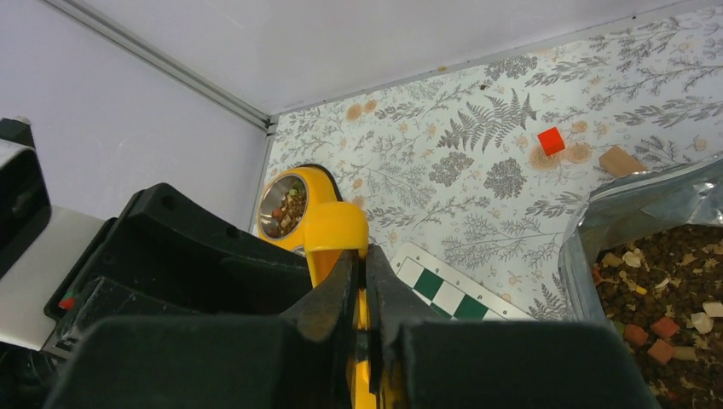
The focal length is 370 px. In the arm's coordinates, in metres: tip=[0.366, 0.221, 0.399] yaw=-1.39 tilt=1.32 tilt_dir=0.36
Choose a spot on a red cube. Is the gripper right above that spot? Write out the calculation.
Red cube: at (663, 327)
Spot straight below the gripper: (363, 253)
Gap right in the image: about 0.104 m
Gap up in the image: about -0.016 m
Image right, in the arm's axes = (cos(yaw), sin(yaw)) = (cos(-1.39), sin(-1.39)) = (0.180, -0.984)
Image up, in the arm's axes = (-sin(yaw), cos(yaw)) = (0.984, 0.180)
Move = gap right * image right + gap up * image up = 0.104 * (0.180, -0.984) + (-0.016) * (0.984, 0.180) = (0.003, -0.105) m
Target = tip + move = (0.366, 0.221) + (0.003, -0.105) = (0.369, 0.116) m
Distance to move = sqrt(0.003^2 + (-0.105)^2) = 0.105 m
Lined up (within 0.02 m)? 0.105 >= 0.02, so no
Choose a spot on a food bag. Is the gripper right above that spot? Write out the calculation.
Food bag: at (613, 212)
Spot straight below the gripper: (363, 253)
Gap right in the image: about 0.089 m
Gap up in the image: about 0.042 m
Image right, in the arm's axes = (cos(yaw), sin(yaw)) = (cos(-1.39), sin(-1.39)) = (0.180, -0.984)
Image up, in the arm's axes = (-sin(yaw), cos(yaw)) = (0.984, 0.180)
Move = gap right * image right + gap up * image up = 0.089 * (0.180, -0.984) + 0.042 * (0.984, 0.180) = (0.057, -0.080) m
Target = tip + move = (0.366, 0.221) + (0.057, -0.080) = (0.423, 0.141) m
Distance to move = sqrt(0.057^2 + (-0.080)^2) = 0.098 m
Lined up (within 0.02 m)? 0.098 >= 0.02, so no
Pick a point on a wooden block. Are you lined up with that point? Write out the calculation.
Wooden block: at (618, 162)
Spot straight below the gripper: (363, 253)
Gap right in the image: about 0.113 m
Gap up in the image: about 0.178 m
Image right, in the arm's axes = (cos(yaw), sin(yaw)) = (cos(-1.39), sin(-1.39)) = (0.180, -0.984)
Image up, in the arm's axes = (-sin(yaw), cos(yaw)) = (0.984, 0.180)
Move = gap right * image right + gap up * image up = 0.113 * (0.180, -0.984) + 0.178 * (0.984, 0.180) = (0.195, -0.079) m
Target = tip + move = (0.366, 0.221) + (0.195, -0.079) = (0.561, 0.142) m
Distance to move = sqrt(0.195^2 + (-0.079)^2) = 0.210 m
Lined up (within 0.02 m)? 0.210 >= 0.02, so no
